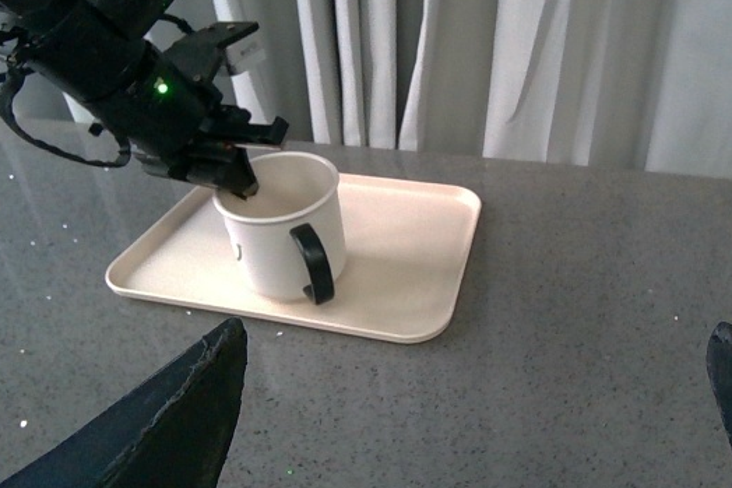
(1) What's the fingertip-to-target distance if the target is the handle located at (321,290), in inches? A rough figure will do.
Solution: Roughly 13 in.
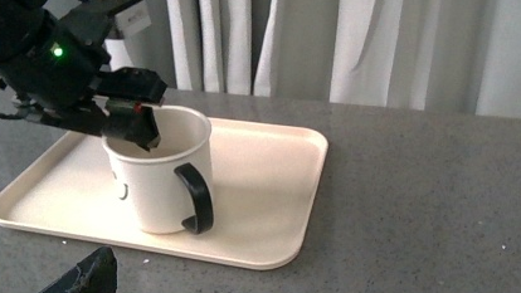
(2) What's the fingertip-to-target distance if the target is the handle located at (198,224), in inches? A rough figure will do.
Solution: Roughly 13 in.
